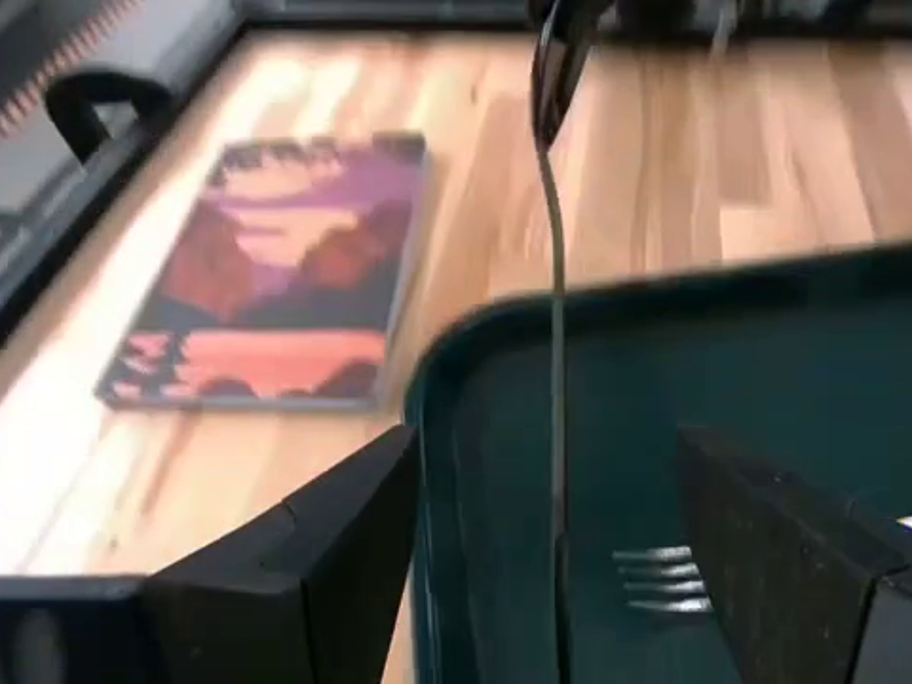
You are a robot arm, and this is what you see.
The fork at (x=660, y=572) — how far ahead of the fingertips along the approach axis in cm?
11.2
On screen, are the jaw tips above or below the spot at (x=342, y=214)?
below
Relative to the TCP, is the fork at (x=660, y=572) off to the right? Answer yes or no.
yes
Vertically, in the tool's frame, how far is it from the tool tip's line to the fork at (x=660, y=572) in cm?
down 12.1
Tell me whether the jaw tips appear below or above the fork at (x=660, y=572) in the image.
above
